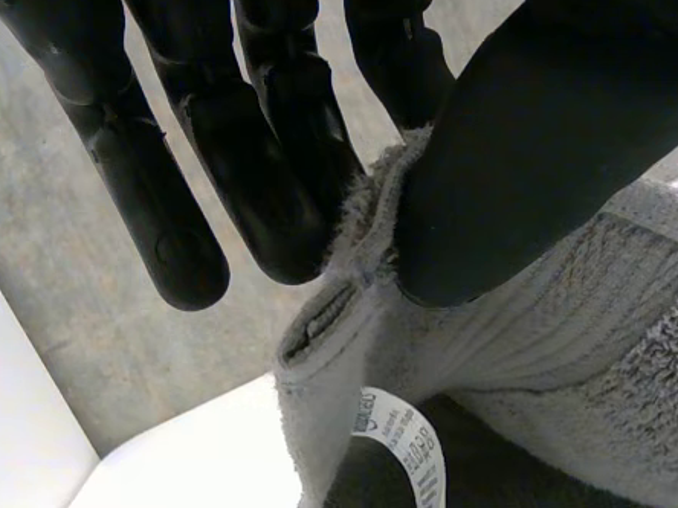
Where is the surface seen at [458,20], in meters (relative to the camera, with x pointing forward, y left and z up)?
(0.698, -0.138, 0.268)

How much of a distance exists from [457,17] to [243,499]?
0.563 meters

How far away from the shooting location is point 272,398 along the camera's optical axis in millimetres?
607

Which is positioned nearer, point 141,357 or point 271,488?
point 271,488

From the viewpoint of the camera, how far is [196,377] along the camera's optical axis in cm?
70.4

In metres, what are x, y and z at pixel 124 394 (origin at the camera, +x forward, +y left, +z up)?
(0.695, 0.248, -0.164)

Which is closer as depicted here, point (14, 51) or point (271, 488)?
point (271, 488)

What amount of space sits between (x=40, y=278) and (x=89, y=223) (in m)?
0.082

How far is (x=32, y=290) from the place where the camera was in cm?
67.4

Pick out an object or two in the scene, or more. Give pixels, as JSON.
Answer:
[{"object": "white label", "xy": [429, 487]}]

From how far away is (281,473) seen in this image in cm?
45.2

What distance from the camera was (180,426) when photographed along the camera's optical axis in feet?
2.094

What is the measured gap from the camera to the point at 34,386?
633mm

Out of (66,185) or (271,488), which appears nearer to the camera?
(271,488)

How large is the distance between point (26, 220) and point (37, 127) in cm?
10.1

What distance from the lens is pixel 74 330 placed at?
0.683 metres

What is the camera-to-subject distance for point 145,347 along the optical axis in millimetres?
695
